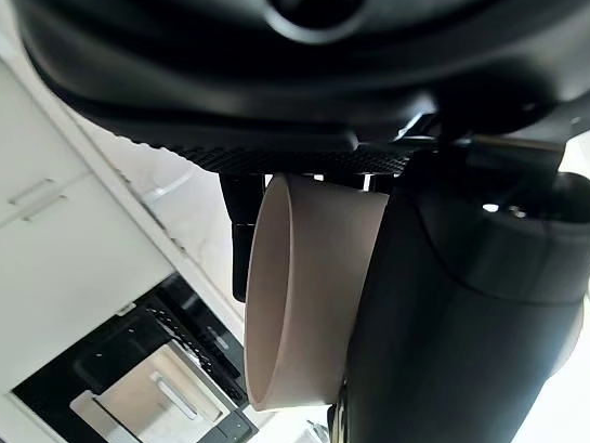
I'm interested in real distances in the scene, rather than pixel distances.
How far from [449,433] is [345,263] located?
0.145 ft

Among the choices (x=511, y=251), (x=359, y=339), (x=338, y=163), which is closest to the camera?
(x=511, y=251)

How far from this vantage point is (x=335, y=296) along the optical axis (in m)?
0.085

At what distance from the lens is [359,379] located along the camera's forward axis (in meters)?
0.073

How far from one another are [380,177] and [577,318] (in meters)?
0.076

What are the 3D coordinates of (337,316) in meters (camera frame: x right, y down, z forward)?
(0.011, 0.025, 0.085)

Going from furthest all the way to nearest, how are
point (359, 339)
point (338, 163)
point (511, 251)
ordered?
1. point (338, 163)
2. point (359, 339)
3. point (511, 251)

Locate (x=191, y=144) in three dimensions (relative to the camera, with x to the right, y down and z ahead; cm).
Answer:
(-1.9, -1.4, 6.5)

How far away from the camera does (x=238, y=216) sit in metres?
0.148

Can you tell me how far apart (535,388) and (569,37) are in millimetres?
60

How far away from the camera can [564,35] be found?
1.58 inches

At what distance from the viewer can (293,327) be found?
3.31 inches

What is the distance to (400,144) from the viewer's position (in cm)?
8.0

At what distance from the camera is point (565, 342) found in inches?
2.16

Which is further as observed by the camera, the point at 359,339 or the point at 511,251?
the point at 359,339

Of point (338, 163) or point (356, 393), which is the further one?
point (338, 163)

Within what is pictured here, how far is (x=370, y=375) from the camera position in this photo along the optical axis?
0.070 meters

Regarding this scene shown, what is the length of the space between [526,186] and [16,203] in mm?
1402

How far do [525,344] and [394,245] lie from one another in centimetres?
2.9

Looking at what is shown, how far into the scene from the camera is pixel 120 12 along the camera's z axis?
0.142 ft

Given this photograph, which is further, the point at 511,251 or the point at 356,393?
the point at 356,393

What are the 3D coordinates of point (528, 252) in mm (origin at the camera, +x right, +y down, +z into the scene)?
(37, 5, 49)

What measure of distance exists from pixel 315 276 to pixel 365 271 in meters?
0.014
